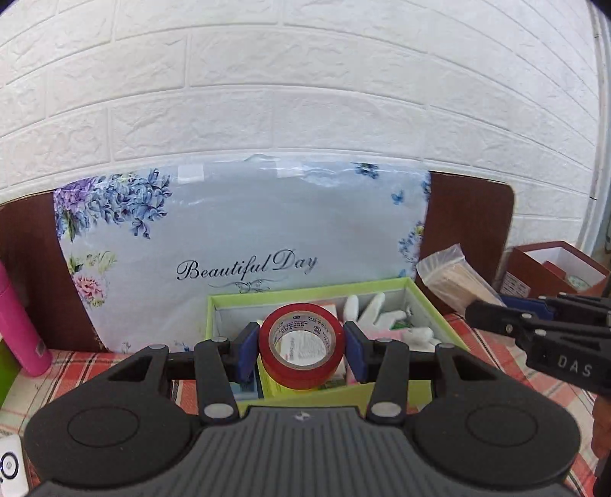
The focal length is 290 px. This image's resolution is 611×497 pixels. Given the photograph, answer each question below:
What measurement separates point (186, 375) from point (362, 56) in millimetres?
356

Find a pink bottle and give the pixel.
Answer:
(19, 329)

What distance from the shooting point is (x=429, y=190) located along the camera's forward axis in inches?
13.57

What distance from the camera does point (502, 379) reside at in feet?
0.205

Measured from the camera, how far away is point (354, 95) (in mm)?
294

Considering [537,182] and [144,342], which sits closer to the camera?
[144,342]

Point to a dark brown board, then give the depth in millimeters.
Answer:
(466, 218), 380 millimeters

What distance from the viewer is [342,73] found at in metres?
0.278

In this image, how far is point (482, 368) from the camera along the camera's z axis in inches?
2.86

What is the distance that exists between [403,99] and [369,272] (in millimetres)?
237

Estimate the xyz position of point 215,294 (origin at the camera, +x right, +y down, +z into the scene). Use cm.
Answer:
(-10.9, 4.6, 34.7)

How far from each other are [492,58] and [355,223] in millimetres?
367

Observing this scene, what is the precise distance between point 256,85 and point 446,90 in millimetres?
259

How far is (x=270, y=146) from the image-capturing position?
0.305 m

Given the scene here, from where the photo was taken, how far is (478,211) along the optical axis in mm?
380

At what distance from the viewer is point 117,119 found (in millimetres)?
245

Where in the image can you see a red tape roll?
(302, 344)

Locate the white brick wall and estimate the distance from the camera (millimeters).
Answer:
(306, 77), 274 millimeters

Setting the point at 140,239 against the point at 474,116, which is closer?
the point at 140,239

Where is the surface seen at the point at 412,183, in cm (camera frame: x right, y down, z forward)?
(14.3, -9.7, 33.5)

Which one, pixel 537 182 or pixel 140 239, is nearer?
pixel 140 239
